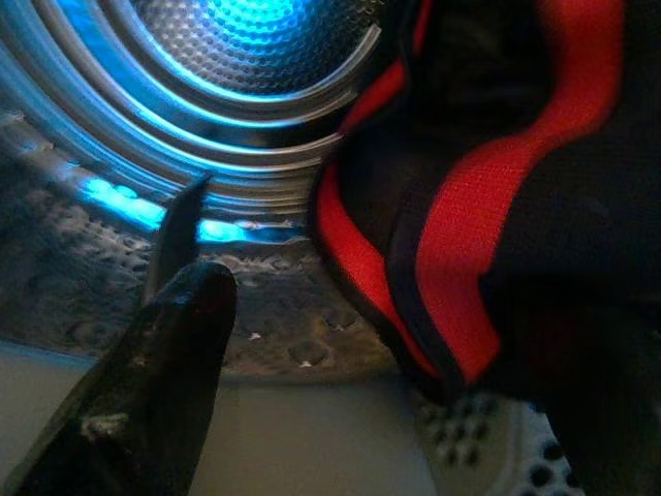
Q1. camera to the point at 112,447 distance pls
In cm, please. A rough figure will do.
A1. The camera is 5cm from the point at 112,447.

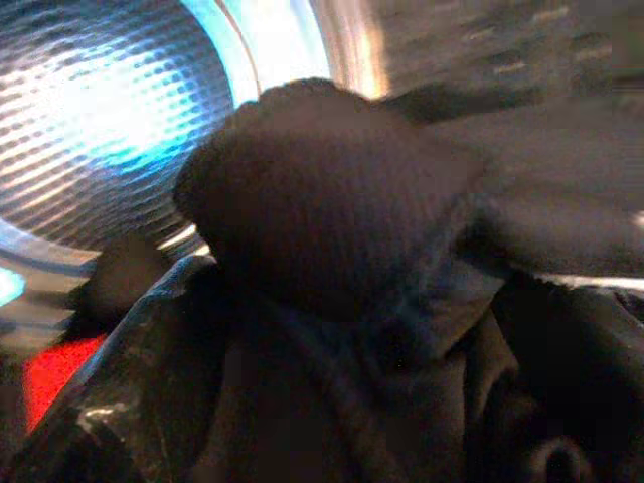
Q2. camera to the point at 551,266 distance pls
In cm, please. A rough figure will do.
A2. The camera is 6cm from the point at 551,266.

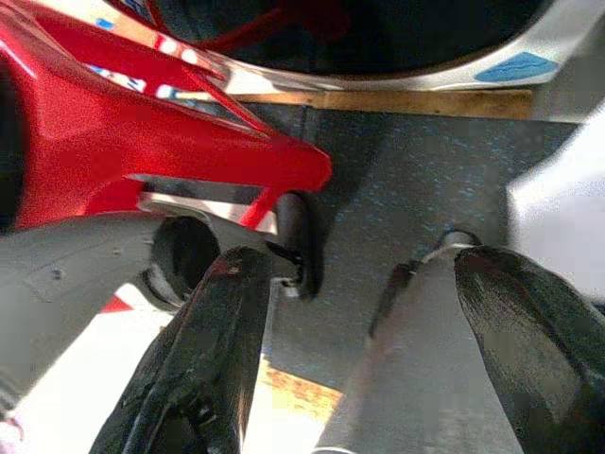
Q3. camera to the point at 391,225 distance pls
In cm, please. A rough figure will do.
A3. The camera is 62cm from the point at 391,225.

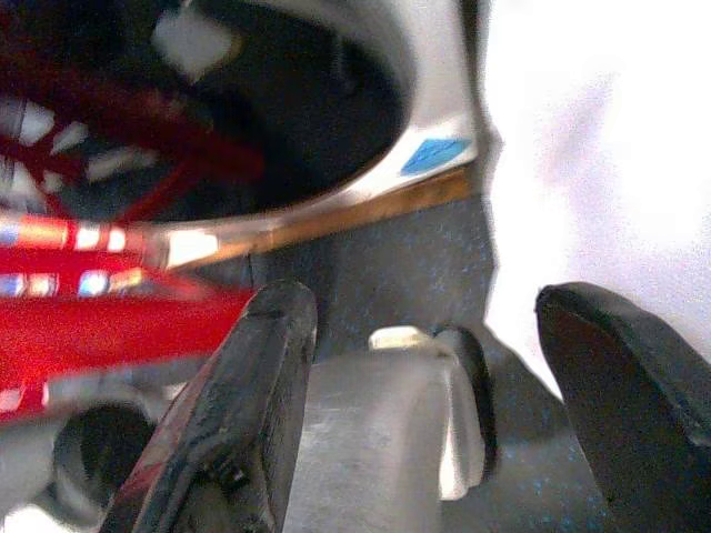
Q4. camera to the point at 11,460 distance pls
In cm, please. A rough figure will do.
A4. The camera is 32cm from the point at 11,460.

